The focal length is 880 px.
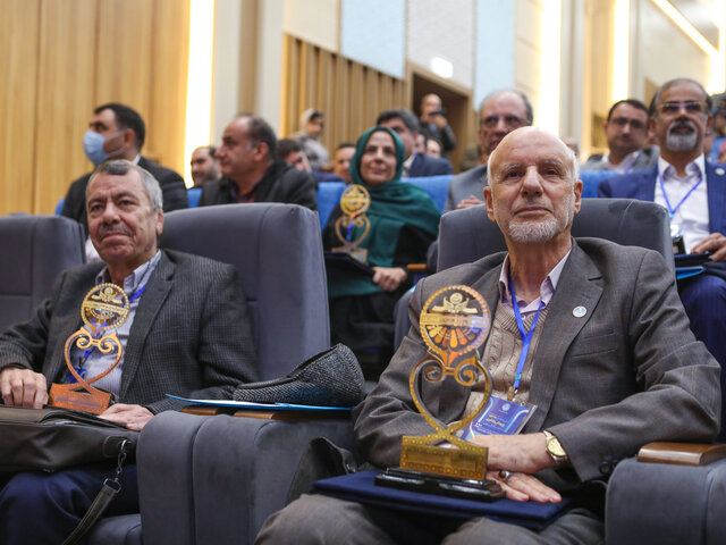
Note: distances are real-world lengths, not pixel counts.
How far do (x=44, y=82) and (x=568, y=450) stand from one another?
4797 mm

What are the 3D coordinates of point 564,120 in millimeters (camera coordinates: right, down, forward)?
(2684, -2019, 11817)

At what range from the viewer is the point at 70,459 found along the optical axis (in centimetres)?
176

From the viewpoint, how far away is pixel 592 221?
1947mm

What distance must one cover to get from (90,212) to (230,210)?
0.40 m

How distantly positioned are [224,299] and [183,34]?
459 centimetres

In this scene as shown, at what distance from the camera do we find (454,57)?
9487mm

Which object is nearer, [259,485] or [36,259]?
[259,485]

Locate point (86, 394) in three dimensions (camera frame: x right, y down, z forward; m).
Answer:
(-0.64, 0.28, 2.04)

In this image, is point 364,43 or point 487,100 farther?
point 364,43

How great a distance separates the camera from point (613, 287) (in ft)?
5.44

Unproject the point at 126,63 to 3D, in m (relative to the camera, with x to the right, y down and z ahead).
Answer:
(-1.61, -1.43, 6.01)

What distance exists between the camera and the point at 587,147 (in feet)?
40.2

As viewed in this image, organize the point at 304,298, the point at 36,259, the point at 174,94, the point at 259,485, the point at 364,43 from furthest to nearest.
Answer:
1. the point at 364,43
2. the point at 174,94
3. the point at 36,259
4. the point at 304,298
5. the point at 259,485

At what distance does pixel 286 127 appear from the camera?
6.99m

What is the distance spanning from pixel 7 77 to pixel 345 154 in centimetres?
204

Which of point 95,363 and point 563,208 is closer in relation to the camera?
point 563,208

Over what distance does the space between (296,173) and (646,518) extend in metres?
3.03

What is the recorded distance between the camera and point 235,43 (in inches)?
254

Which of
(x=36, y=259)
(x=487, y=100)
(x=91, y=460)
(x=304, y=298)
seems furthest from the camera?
(x=487, y=100)

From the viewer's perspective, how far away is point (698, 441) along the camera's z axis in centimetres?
147

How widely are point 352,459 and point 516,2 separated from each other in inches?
396

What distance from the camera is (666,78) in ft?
46.1
